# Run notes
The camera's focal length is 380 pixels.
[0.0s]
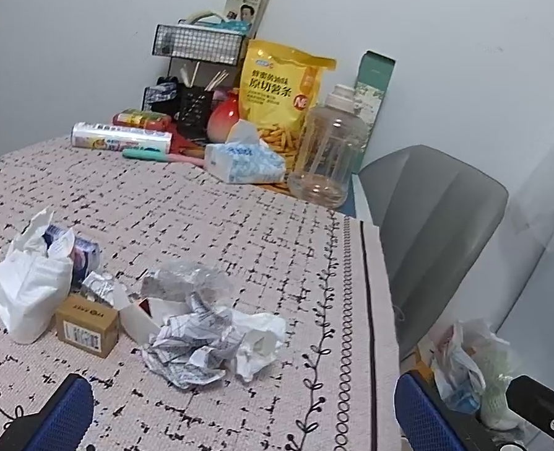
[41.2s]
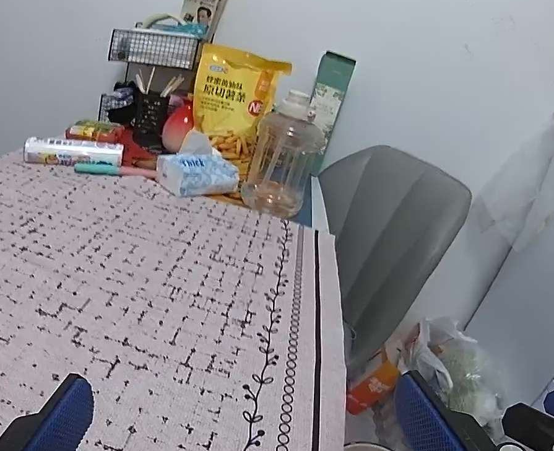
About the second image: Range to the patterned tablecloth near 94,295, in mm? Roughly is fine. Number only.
367

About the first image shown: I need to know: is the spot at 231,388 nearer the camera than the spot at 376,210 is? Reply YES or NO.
YES

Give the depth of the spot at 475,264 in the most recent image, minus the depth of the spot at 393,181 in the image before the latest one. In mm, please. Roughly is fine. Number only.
168

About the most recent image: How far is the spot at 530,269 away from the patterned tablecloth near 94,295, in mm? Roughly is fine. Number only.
1203

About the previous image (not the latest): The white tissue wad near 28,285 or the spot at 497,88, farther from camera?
spot at 497,88

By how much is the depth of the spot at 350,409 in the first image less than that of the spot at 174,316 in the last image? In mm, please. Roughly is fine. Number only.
92

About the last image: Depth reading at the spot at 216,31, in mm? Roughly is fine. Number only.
1020

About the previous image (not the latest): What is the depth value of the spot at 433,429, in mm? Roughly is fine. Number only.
86

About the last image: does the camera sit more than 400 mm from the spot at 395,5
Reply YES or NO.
YES

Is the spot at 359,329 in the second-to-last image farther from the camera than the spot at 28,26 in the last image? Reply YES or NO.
NO

